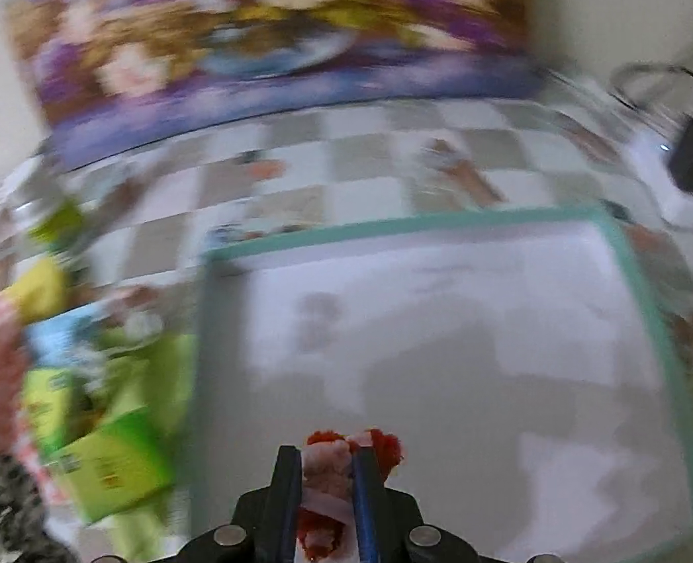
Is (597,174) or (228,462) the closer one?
(228,462)

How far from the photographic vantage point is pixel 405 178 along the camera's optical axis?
0.339m

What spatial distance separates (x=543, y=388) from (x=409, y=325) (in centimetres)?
9.4

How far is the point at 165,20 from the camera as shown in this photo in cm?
34.8

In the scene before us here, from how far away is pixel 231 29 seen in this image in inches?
14.44

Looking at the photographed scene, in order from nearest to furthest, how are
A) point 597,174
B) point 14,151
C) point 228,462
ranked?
point 228,462 → point 597,174 → point 14,151

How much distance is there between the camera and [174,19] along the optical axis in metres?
0.349

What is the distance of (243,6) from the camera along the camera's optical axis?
0.350 m

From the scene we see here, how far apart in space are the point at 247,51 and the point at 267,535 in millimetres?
449

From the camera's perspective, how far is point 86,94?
1.271ft

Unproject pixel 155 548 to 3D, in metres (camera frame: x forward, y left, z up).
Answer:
(0.184, 0.114, -0.157)

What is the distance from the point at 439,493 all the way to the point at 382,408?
5.9 centimetres

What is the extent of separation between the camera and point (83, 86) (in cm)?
37.9

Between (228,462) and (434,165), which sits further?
(434,165)

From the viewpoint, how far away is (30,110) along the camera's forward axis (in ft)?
1.476

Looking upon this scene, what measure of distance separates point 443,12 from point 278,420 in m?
0.426

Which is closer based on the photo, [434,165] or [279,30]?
[434,165]

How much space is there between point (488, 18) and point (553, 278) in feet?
1.002

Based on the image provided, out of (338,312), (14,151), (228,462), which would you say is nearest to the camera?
(228,462)

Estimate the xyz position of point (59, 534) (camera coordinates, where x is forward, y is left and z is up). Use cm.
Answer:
(18.9, 20.2, -16.8)

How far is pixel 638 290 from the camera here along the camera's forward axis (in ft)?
0.761

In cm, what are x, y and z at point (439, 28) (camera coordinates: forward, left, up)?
(37.3, -10.3, 28.0)

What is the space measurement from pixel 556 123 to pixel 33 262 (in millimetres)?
593
